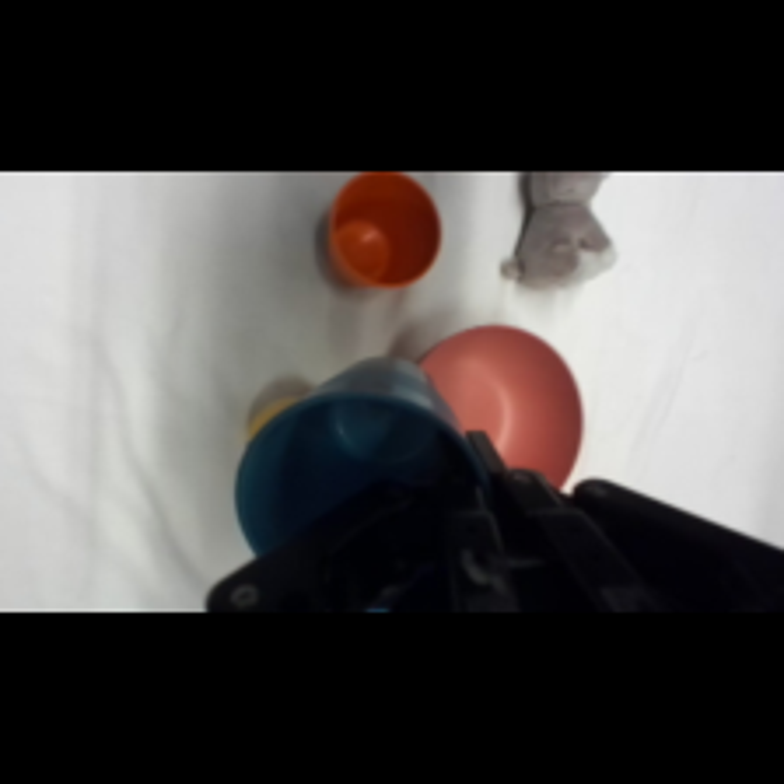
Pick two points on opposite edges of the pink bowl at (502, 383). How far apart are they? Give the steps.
Real size ≈ 15.7 cm
Edge pixels: (467, 334), (570, 471)
Size in pixels = sqrt((570 - 467)^2 + (471 - 334)^2) = 171 px
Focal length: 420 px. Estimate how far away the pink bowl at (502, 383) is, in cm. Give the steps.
Depth = focal length * real size / size in pixels = 420 * 15.7 / 171 = 38.6 cm
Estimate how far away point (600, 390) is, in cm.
45.4
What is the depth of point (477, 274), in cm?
39.9
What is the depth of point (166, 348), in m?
0.331
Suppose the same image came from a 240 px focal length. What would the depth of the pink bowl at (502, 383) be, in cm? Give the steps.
Depth = focal length * real size / size in pixels = 240 * 15.7 / 171 = 22.0 cm
